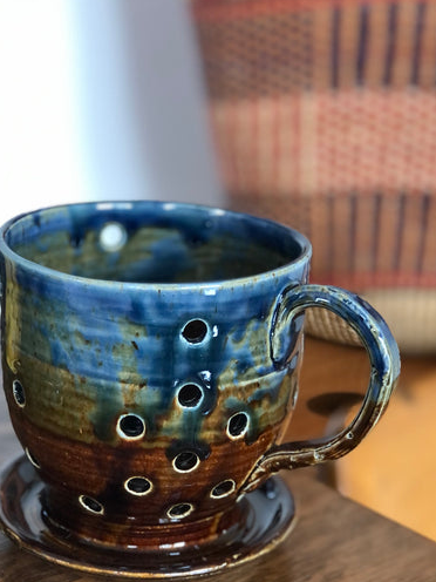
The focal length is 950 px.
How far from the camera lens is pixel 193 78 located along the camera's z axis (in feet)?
4.08

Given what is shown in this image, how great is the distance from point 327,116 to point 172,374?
0.57 metres

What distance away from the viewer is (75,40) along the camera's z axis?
3.74 ft

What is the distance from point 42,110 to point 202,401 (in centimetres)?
86

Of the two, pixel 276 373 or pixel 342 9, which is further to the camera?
pixel 342 9

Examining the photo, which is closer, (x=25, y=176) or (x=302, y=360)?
(x=302, y=360)

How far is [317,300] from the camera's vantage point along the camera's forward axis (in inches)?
13.2

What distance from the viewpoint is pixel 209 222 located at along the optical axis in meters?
0.42

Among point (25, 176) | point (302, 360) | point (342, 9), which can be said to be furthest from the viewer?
point (25, 176)

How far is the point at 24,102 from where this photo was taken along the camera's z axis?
111 centimetres

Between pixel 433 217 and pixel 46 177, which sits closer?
pixel 433 217

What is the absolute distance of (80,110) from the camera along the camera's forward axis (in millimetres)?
1163

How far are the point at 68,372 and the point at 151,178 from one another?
0.94 metres

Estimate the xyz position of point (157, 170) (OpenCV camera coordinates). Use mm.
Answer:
(-80, -158, 1255)

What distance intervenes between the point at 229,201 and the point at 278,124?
111mm

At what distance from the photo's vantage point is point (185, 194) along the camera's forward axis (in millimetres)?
1280

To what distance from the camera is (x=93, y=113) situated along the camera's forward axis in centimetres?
117

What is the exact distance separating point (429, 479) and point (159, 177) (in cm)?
66

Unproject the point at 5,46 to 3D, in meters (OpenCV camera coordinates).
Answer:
(-0.24, -0.28, 1.08)

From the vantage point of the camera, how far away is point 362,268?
35.7 inches

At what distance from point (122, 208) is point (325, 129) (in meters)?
0.47

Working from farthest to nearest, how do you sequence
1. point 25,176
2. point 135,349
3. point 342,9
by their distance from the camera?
1. point 25,176
2. point 342,9
3. point 135,349

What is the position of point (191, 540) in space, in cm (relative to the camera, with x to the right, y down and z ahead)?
(-1, 10, 37)
